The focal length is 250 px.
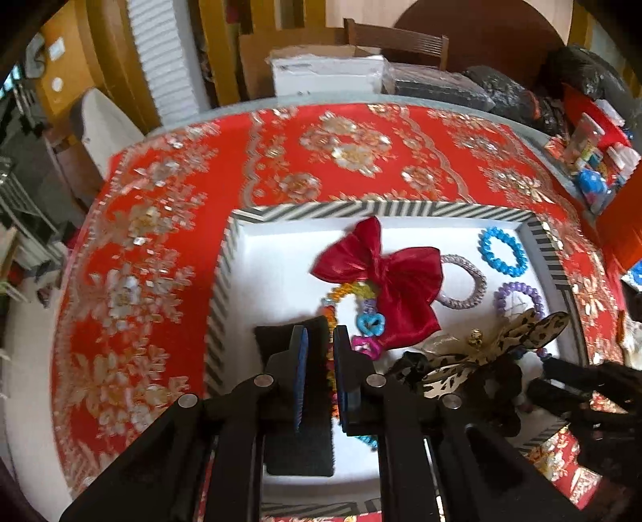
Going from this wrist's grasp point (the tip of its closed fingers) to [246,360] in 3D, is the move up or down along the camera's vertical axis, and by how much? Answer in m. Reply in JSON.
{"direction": "down", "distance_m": 0.033}

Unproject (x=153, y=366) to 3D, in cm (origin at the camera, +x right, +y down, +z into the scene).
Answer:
(-14.6, 8.3, 16.5)

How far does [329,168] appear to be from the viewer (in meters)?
0.280

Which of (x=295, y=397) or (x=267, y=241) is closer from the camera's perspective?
(x=295, y=397)

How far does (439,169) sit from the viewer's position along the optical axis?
0.940 feet

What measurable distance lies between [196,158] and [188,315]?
24.3 centimetres

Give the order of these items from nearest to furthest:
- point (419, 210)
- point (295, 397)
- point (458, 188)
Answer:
point (295, 397)
point (419, 210)
point (458, 188)

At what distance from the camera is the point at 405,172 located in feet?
0.916

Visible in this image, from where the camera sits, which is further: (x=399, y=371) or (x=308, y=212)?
(x=308, y=212)

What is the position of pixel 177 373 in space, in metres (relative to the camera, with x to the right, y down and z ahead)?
(-0.118, 0.084, 0.164)

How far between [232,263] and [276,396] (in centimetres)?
13.4

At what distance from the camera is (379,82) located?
44.9cm

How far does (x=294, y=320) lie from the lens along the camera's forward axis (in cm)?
18.5

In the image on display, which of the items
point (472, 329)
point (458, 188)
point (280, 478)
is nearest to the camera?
point (280, 478)

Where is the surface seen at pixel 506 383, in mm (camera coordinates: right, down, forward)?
(141, 87, 134)

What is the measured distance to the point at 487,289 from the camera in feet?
0.643

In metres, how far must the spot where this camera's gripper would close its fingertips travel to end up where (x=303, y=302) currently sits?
0.064

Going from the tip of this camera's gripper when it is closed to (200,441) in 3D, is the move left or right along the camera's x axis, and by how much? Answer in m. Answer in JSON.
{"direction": "left", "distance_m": 0.036}

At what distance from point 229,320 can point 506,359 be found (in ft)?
0.707

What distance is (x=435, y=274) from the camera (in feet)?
0.566

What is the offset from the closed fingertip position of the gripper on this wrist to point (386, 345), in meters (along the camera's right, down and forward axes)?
(0.045, 0.018, 0.032)

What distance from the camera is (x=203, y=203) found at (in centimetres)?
25.5

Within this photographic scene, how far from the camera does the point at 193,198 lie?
261mm

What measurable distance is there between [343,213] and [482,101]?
0.633m

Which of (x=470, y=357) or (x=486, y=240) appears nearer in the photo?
(x=470, y=357)

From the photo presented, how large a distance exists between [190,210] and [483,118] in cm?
62.2

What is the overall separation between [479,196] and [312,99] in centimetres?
33.8
